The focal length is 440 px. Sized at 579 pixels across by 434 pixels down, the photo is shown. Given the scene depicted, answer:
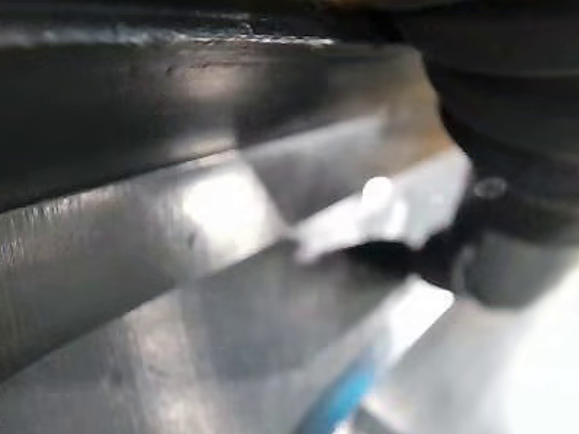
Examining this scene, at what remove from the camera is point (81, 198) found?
7.3 cm

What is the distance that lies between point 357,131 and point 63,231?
7.0 centimetres

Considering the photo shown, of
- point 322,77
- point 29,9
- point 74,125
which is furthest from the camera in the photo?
point 322,77

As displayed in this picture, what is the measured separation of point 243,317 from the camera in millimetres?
102

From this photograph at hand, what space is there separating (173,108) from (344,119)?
0.05 metres

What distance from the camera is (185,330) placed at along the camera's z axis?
3.66 inches

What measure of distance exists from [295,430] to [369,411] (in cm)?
3.1

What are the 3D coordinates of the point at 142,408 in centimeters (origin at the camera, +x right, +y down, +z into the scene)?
(-3.1, 4.0, 8.8)

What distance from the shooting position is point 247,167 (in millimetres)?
91

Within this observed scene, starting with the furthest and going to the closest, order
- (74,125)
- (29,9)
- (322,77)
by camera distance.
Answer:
(322,77) → (74,125) → (29,9)

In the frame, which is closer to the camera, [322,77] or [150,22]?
[150,22]

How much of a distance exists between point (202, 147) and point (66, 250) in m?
0.03

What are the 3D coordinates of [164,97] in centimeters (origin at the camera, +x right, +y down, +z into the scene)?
(-1.9, -1.8, 6.6)

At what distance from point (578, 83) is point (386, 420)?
0.11 meters

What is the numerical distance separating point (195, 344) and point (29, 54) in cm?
6.6

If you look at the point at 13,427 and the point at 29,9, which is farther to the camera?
the point at 13,427

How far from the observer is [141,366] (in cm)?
8.7

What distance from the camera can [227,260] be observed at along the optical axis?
9.4 centimetres

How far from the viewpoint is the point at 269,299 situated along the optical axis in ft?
0.35

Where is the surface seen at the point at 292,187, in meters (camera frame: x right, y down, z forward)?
(0.001, -0.006, 0.099)

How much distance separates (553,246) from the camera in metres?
0.10

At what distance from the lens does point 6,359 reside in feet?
0.23

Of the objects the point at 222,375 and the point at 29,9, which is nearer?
the point at 29,9
